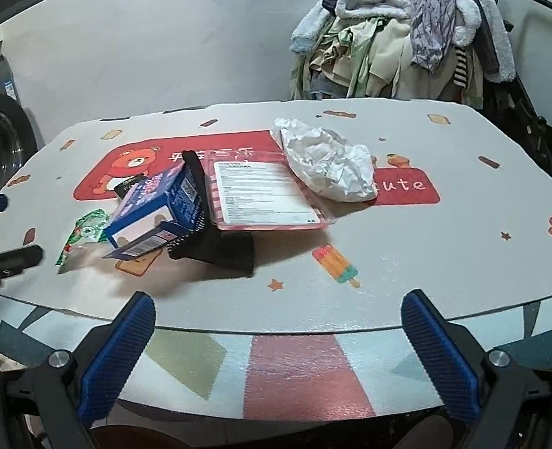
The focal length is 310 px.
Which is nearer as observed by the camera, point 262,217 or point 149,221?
point 149,221

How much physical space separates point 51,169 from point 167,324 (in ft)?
1.50

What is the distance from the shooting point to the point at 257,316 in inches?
8.81

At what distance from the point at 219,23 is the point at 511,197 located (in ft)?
3.83

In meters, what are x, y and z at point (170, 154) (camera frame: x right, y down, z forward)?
(-0.163, -0.105, 0.446)

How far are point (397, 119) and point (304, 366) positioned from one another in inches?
17.67

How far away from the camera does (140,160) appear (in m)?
0.44

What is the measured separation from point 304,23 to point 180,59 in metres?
0.51

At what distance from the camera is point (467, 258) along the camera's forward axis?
23.9cm

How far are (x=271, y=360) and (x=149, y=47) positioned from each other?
1.25 meters

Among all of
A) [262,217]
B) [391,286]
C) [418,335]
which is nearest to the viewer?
[418,335]

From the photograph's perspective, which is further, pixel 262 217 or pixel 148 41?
pixel 148 41

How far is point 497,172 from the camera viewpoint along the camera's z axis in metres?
0.34

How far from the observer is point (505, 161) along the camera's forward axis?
359 millimetres

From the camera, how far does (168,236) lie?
242 mm

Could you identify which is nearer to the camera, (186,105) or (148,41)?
(148,41)

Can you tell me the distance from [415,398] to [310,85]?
1056 millimetres

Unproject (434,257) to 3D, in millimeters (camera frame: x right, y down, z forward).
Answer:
(140, 31, 247)

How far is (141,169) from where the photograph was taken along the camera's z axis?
418 mm

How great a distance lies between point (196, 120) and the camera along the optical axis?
21.93 inches

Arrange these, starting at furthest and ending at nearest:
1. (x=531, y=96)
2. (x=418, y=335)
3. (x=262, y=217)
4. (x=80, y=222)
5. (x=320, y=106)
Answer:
(x=531, y=96) → (x=320, y=106) → (x=80, y=222) → (x=262, y=217) → (x=418, y=335)

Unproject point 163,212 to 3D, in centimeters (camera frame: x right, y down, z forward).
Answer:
(-8.9, -0.9, 23.4)

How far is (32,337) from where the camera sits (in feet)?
0.68
